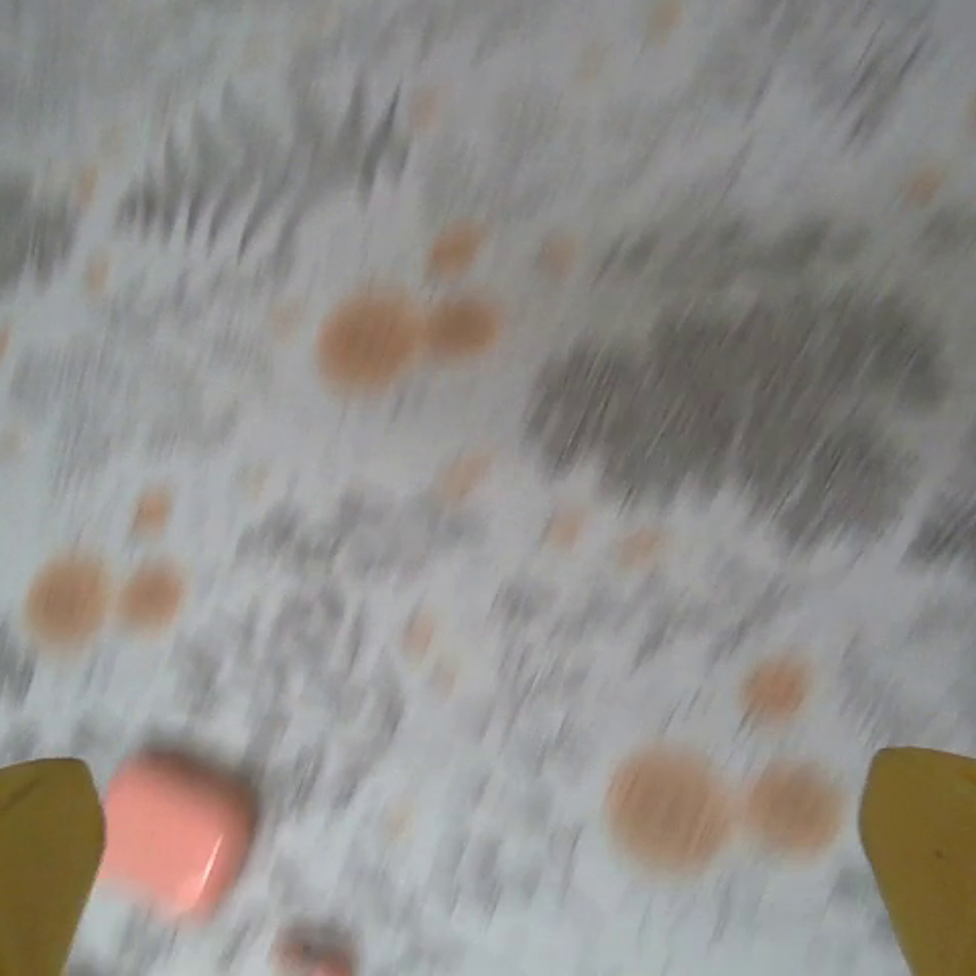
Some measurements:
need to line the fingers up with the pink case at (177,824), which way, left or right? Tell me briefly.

Left, judging by the image.

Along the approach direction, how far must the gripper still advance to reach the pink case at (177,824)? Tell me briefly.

0.137 meters.

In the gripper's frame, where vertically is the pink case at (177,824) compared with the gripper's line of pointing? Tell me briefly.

0.158 meters down in the tool frame.

